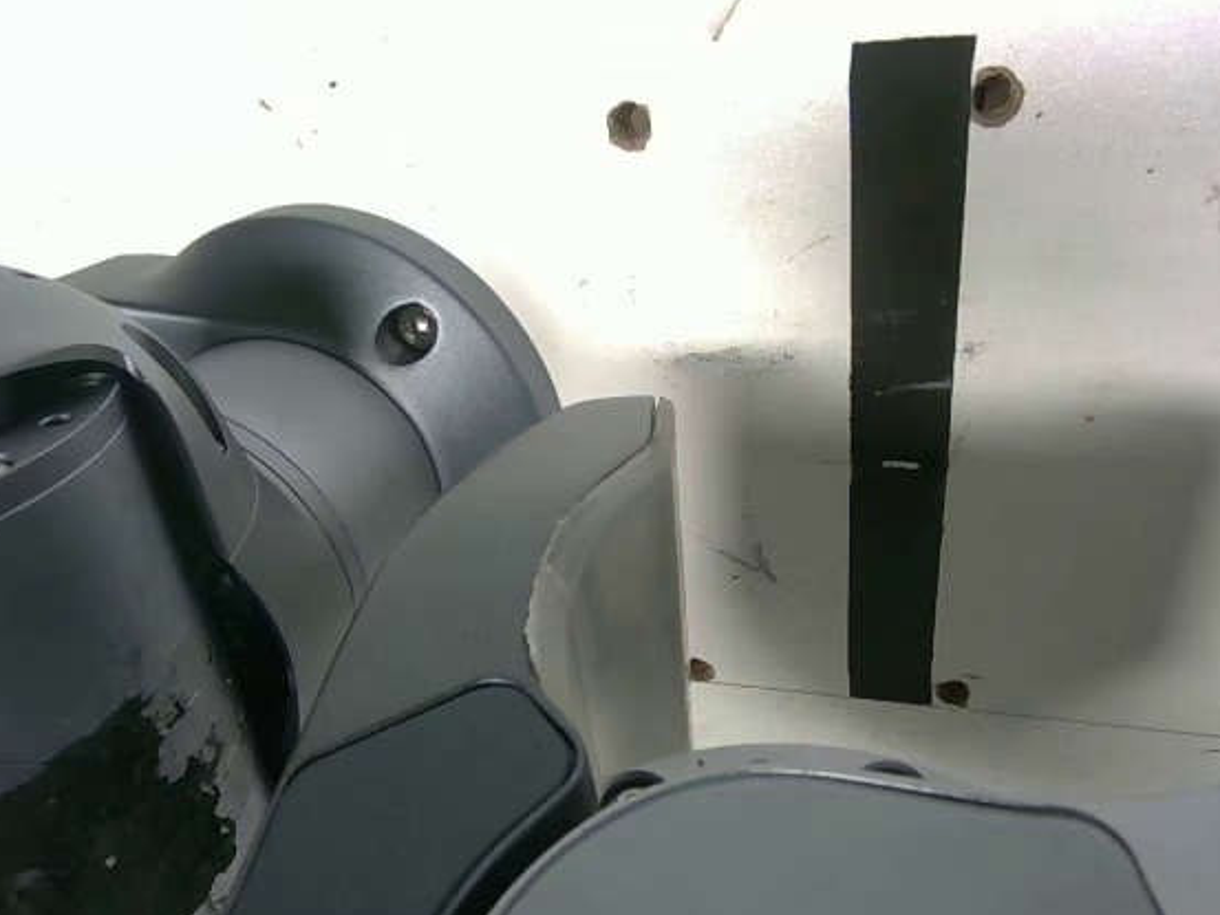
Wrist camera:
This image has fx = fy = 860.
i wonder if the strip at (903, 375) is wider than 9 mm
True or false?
true
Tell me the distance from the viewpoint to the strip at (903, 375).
Depth: 0.172 m.
